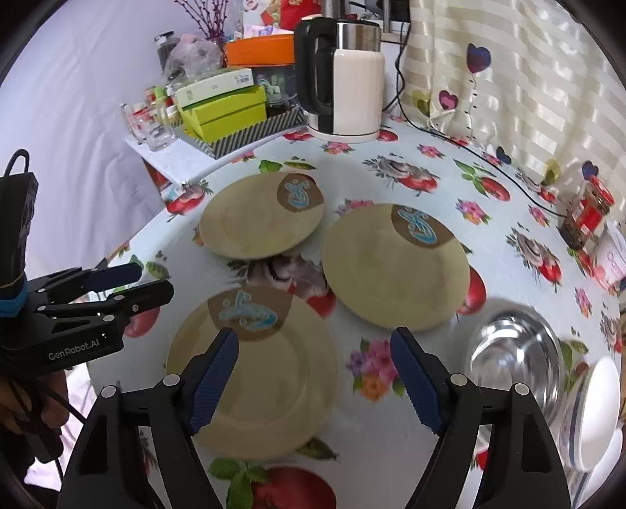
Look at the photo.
In camera coordinates, the desk at (x=430, y=188) has a depth of 30.7cm.
The range from the camera to the spot at pixel (x=480, y=360) is 16.8cm.
The spot at pixel (x=232, y=301) lies at roughly 20.8cm from the camera.
